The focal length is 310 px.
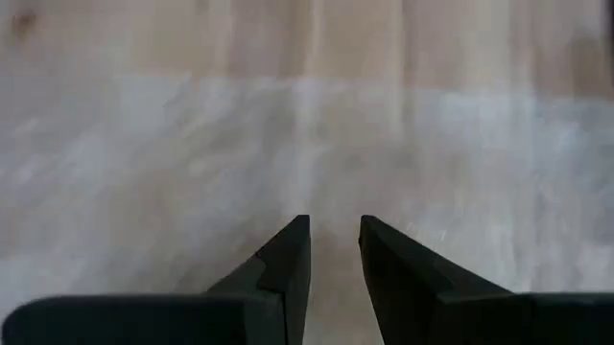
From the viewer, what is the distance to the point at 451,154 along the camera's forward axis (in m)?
0.160

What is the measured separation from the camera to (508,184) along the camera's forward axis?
163mm

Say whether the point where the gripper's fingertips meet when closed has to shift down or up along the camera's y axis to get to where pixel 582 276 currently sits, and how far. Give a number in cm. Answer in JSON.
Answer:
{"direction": "down", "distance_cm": 3.2}

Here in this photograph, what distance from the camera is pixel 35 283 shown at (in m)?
0.101

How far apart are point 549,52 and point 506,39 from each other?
29 mm

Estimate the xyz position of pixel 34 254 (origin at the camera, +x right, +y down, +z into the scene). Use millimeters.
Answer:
(-92, 26, 102)

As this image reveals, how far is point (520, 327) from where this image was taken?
3.7cm

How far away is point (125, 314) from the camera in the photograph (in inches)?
1.33

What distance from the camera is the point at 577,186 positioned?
0.560 feet

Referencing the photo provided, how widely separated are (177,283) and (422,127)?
0.132 meters

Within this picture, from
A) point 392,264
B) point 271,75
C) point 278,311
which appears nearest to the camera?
point 278,311

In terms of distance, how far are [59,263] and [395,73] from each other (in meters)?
0.161

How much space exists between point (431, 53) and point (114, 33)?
0.487ft

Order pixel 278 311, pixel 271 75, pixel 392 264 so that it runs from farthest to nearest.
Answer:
pixel 271 75
pixel 392 264
pixel 278 311

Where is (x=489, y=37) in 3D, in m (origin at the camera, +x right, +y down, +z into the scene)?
(0.102, -0.079, 0.174)

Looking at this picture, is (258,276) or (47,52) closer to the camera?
(258,276)

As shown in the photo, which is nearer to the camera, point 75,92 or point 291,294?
point 291,294

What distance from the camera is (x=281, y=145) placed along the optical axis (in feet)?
0.460

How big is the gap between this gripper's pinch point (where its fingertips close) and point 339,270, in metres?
0.028

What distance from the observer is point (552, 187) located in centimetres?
16.8

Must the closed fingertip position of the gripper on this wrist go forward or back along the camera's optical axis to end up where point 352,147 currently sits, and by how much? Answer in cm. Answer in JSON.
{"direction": "forward", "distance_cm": 3.8}

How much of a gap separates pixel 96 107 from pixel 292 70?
0.266ft

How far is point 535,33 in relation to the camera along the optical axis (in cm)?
18.2

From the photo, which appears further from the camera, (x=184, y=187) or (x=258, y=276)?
(x=184, y=187)

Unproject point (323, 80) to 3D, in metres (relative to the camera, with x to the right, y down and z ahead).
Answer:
(0.007, -0.046, 0.148)

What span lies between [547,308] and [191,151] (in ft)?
0.385

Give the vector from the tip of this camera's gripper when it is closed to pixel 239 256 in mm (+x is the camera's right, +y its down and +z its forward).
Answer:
(-37, 12, 11)
